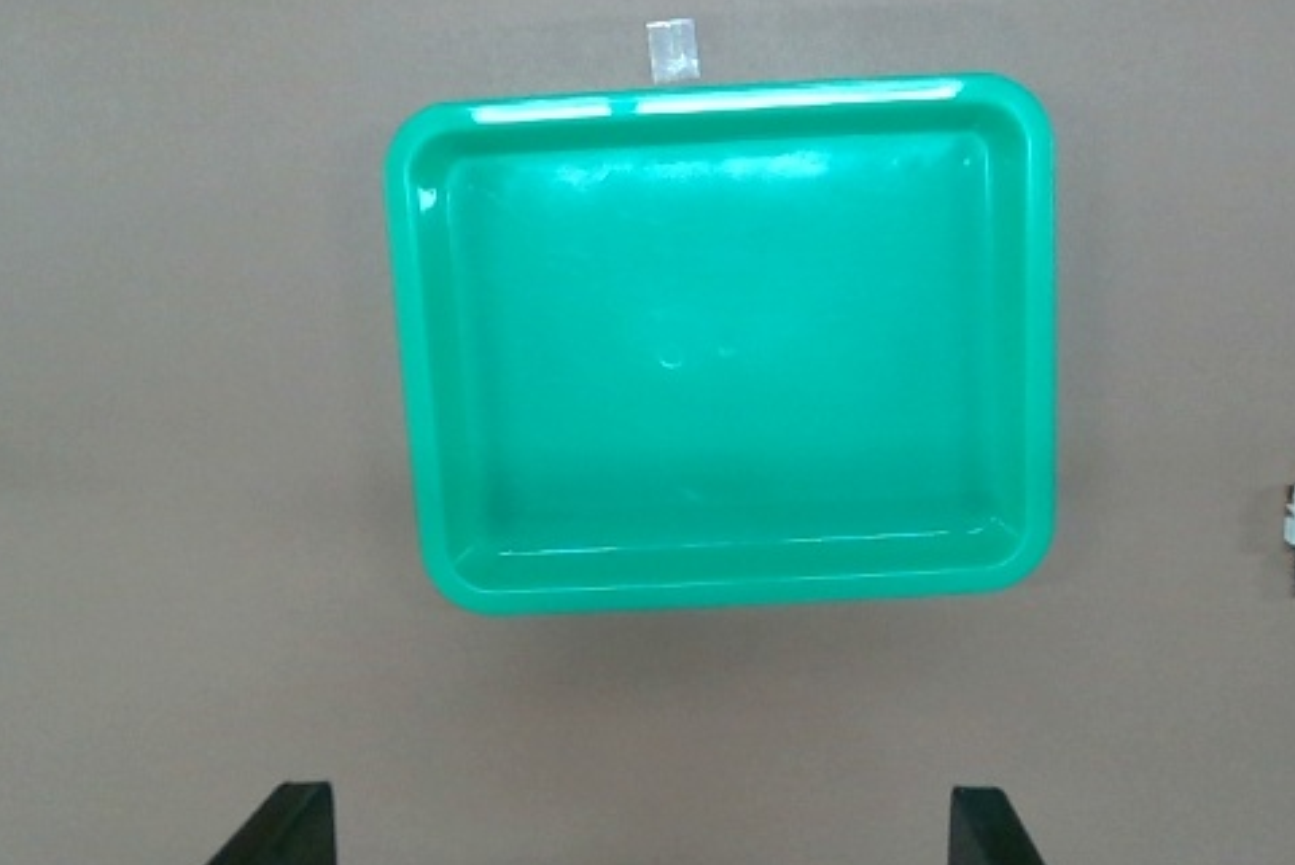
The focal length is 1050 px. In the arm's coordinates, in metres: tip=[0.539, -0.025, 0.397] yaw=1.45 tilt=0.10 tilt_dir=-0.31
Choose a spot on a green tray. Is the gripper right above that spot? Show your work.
Green tray: pixel (728, 109)
Going straight down, the gripper lands at: (705, 392)
Offset right in the image: about 0.015 m
Offset up in the image: about 0.144 m
Image right, in the arm's axes = (cos(yaw), sin(yaw)) = (cos(1.45), sin(1.45)) = (0.121, 0.993)
Image up, in the arm's axes = (-sin(yaw), cos(yaw)) = (-0.993, 0.121)
Move = offset right * image right + offset up * image up = 0.015 * (0.121, 0.993) + 0.144 * (-0.993, 0.121) = (-0.141, 0.032) m
Target = tip + move = (0.539, -0.025) + (-0.141, 0.032) = (0.398, 0.007) m
Distance to move = sqrt((-0.141)^2 + 0.032^2) = 0.145 m
Lined up (within 0.02 m)? 0.145 >= 0.02, so no
